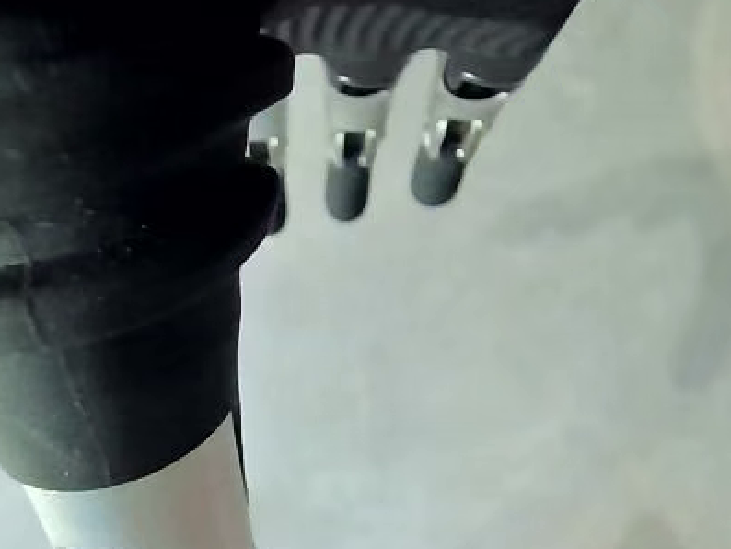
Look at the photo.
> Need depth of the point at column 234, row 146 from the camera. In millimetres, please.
approximately 63 mm
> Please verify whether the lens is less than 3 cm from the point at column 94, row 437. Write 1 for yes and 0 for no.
0
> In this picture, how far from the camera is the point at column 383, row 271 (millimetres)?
approximately 300 mm
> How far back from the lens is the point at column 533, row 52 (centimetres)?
approximately 11.1 cm
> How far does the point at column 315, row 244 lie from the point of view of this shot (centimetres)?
approximately 30.1 cm
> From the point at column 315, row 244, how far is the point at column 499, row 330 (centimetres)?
approximately 10.6 cm
